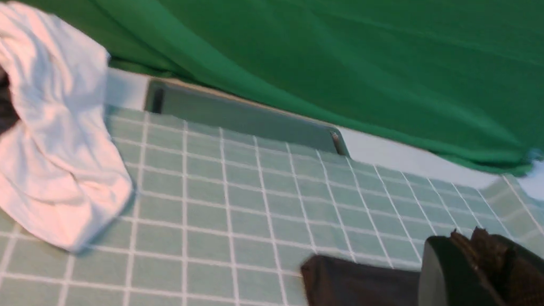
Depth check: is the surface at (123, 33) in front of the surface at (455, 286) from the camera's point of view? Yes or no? no
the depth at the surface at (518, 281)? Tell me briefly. Roughly 94 mm.
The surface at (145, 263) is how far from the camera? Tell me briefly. 422 mm or so.
